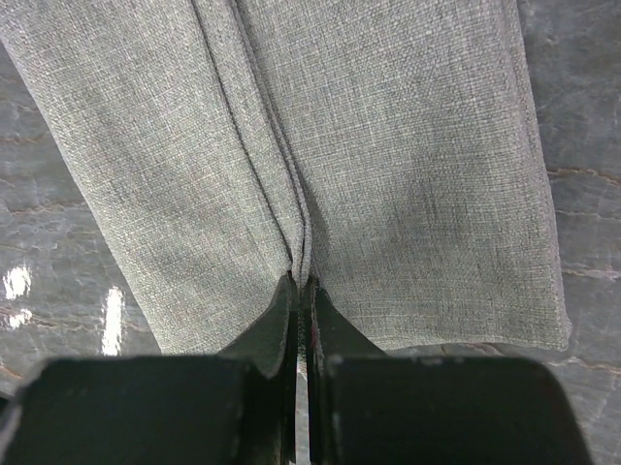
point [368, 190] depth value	13.1 centimeters.
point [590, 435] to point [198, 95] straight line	19.8 centimeters.
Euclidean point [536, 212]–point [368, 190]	5.3 centimeters.
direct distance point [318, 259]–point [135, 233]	7.3 centimeters.
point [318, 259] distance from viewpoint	14.3 centimeters.
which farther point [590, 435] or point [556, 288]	Point [590, 435].
